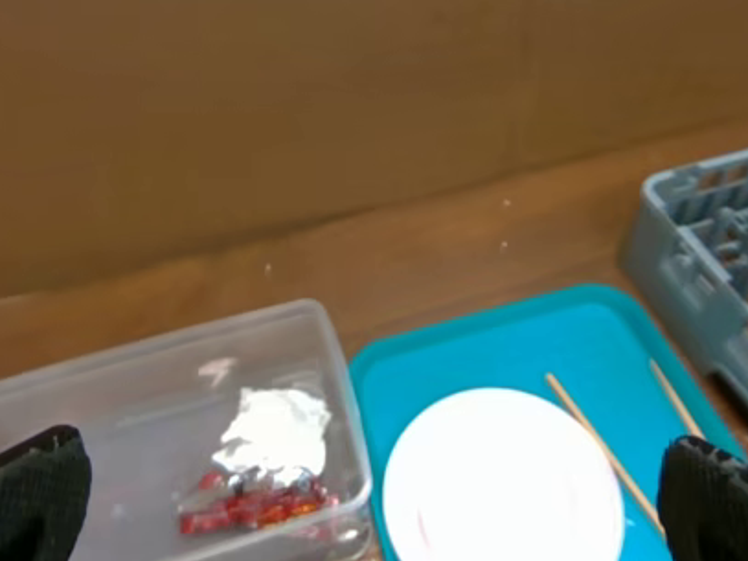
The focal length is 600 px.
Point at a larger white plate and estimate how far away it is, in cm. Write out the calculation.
Position in the image: (504, 503)
Edges: (385, 482), (616, 482)
Size in pixels = 616 - 385 = 231 px
Actual size ≈ 18.6 cm
Distance from the camera = focal length * actual size / size in pixels = 600 * 18.6 / 231 = 48.3 cm
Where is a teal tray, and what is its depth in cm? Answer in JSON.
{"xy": [578, 332], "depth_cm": 59.3}
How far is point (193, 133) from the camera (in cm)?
60.0
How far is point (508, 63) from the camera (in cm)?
63.1
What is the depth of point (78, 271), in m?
0.699
